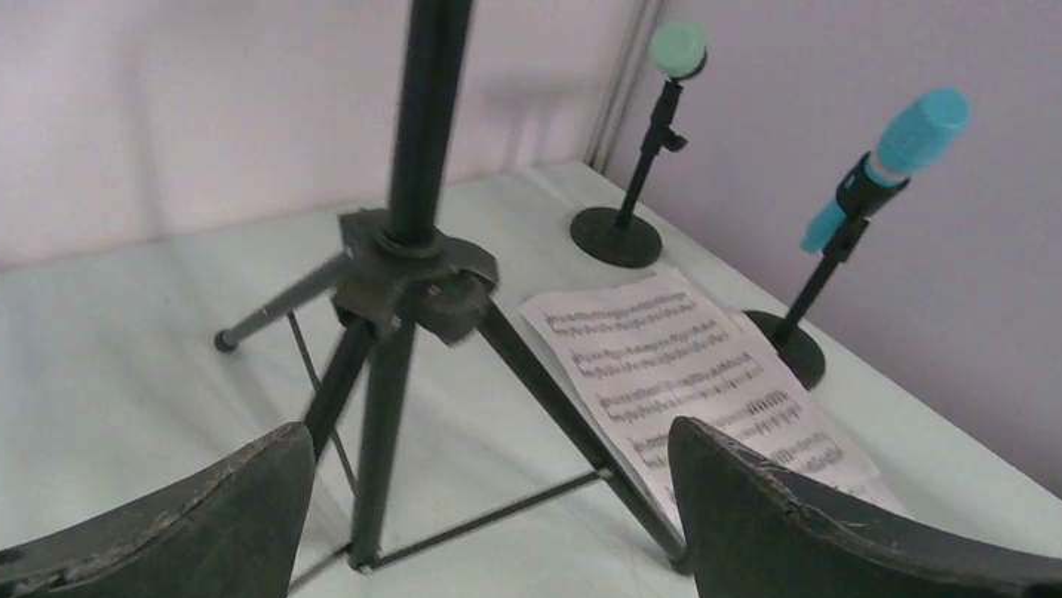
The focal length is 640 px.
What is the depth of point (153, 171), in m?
0.56
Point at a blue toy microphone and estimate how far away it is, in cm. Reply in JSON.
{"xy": [921, 132], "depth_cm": 46.4}
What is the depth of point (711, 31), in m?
0.77
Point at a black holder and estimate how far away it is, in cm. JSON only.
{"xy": [410, 279], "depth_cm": 22.9}
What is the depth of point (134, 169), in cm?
55.0
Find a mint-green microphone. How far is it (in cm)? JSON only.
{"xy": [619, 239], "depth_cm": 75.6}
